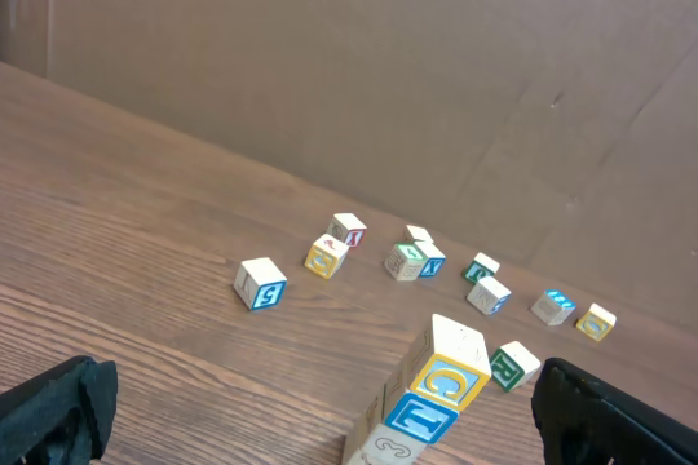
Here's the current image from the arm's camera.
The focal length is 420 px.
How far is the fingertip position from the pale wooden cube at (490,295)?
(A) 4 centimeters
(B) 9 centimeters
(C) 43 centimeters
(D) 20 centimeters
C
By how much, and which way, is the pale J-printed cube at (260,283) off to the side of the gripper?
(A) right: 4 centimeters
(B) left: 4 centimeters
B
Give the along-axis distance from the fingertip plane to the pale J-printed cube at (260,283).
(A) 11 centimeters
(B) 3 centimeters
(C) 5 centimeters
(D) 21 centimeters
D
